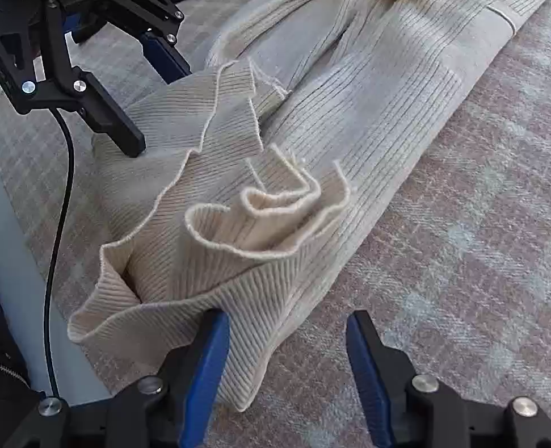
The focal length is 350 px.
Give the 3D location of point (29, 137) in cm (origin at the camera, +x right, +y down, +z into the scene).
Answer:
(-35.9, -12.8, 40.9)

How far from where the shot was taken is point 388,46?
0.20 meters

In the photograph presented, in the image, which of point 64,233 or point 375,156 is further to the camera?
point 64,233

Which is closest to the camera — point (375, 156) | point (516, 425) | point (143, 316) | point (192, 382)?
point (516, 425)

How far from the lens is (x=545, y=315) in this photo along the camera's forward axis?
0.436 feet

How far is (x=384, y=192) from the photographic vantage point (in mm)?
179

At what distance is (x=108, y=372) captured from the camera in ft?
0.68

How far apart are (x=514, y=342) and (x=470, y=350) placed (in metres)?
0.02

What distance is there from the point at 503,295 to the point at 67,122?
45.6 cm

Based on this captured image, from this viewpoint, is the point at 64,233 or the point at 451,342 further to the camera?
the point at 64,233

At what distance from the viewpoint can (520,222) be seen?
15.4 cm

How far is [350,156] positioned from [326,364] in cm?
11.1

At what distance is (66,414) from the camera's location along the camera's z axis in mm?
70

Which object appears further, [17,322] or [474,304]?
[17,322]

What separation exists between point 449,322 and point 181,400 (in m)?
0.13

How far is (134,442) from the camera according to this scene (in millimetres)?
62

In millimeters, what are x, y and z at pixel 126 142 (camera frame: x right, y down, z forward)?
(-93, -51, 201)

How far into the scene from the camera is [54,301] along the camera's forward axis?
0.839ft

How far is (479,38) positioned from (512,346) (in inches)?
7.89

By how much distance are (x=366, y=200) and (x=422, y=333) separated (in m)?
0.07

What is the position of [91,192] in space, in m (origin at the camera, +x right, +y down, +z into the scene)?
(-0.168, -0.030, 0.288)

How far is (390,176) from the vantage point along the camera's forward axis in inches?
7.12

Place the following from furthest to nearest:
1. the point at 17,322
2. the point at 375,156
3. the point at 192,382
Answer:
the point at 17,322, the point at 375,156, the point at 192,382
